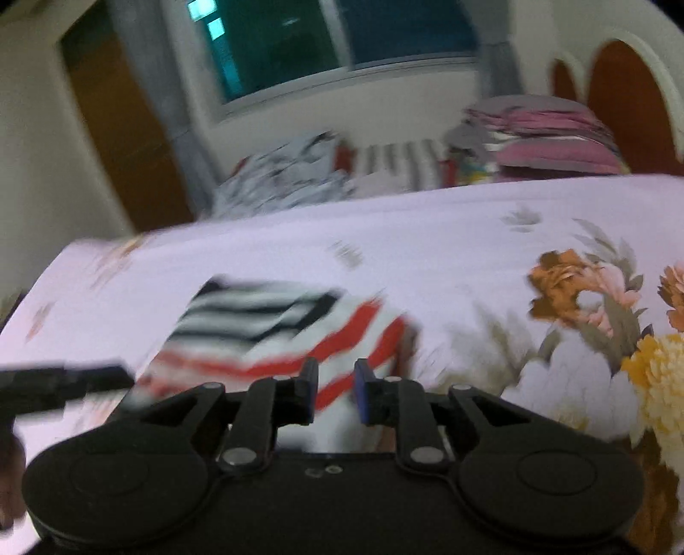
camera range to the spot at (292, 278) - 15.3in
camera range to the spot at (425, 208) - 17.0in
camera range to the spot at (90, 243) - 30.0in
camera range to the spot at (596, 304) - 9.1in
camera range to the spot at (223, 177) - 78.0in
